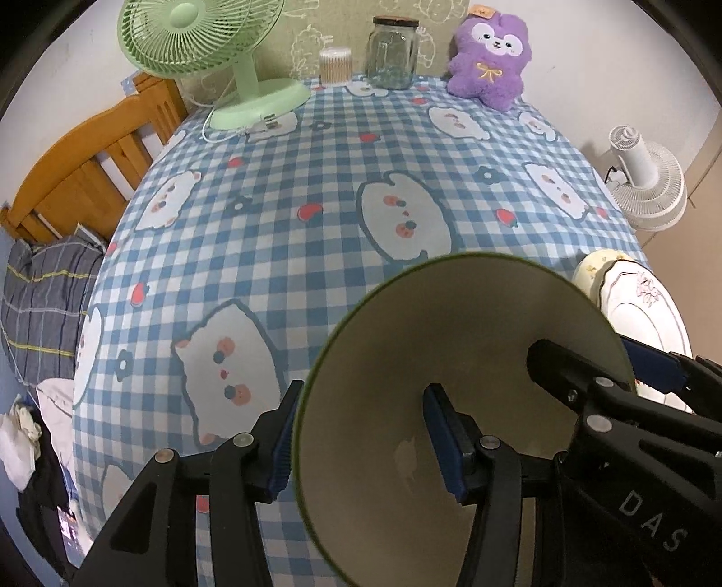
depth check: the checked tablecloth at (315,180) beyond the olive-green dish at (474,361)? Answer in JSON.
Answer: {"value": true}
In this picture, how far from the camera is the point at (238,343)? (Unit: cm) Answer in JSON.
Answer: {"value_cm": 18.5}
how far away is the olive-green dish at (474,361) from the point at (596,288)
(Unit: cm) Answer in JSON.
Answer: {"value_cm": 13.6}
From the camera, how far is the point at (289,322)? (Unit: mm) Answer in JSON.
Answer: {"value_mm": 191}
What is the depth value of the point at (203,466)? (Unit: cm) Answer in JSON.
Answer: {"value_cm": 6.5}
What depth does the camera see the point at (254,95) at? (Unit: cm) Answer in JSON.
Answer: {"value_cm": 31.2}
